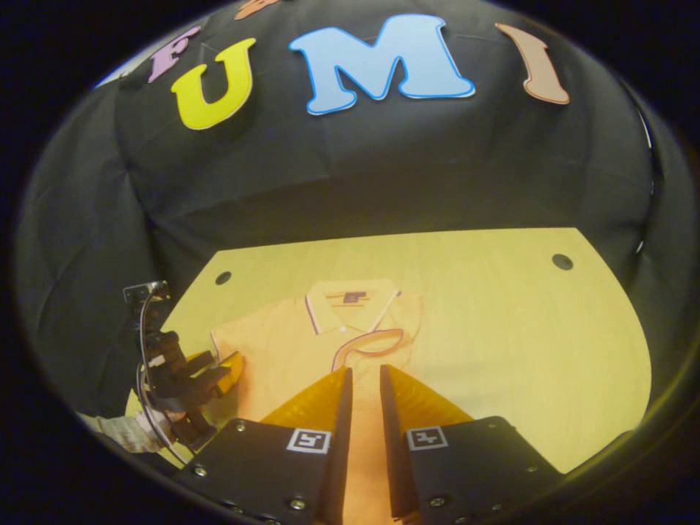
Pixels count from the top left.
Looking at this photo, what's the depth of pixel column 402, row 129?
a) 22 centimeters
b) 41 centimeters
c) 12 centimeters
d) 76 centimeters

b

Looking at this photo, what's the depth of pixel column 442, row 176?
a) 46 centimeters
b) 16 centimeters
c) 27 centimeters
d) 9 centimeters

a

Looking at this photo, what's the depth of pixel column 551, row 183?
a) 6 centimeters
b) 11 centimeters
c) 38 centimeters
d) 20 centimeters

c

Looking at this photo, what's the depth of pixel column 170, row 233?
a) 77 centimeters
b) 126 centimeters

a

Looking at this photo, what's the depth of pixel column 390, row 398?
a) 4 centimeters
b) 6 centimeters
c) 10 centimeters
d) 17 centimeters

c

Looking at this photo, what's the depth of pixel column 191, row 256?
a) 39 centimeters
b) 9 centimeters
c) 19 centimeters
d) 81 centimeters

d

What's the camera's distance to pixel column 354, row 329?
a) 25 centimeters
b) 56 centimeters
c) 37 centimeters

c

